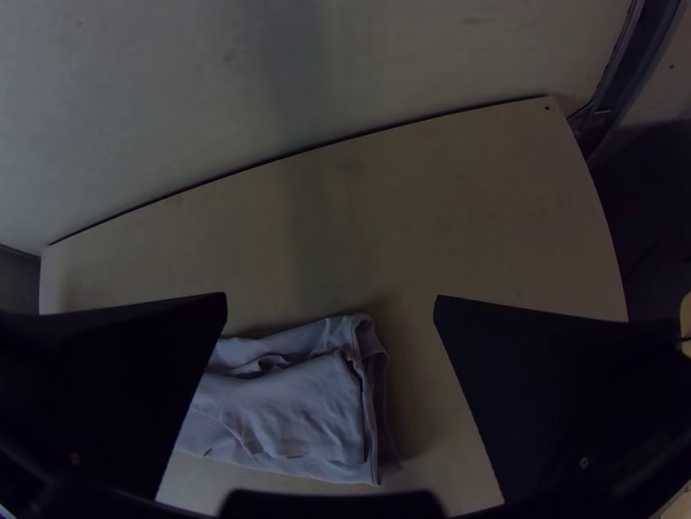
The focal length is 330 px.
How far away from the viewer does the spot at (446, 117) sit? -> 15.4in.
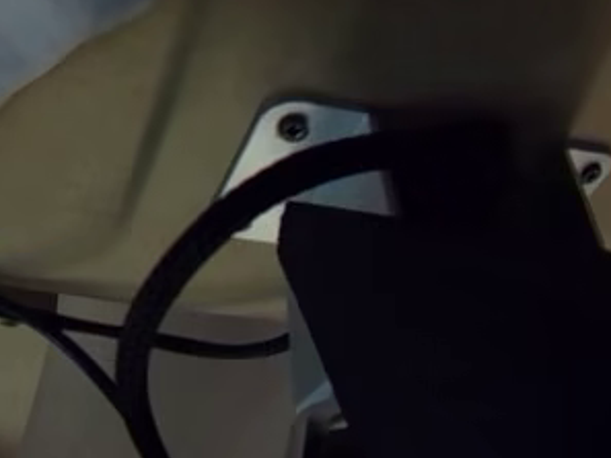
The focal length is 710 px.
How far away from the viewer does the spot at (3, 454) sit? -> 17.0in.
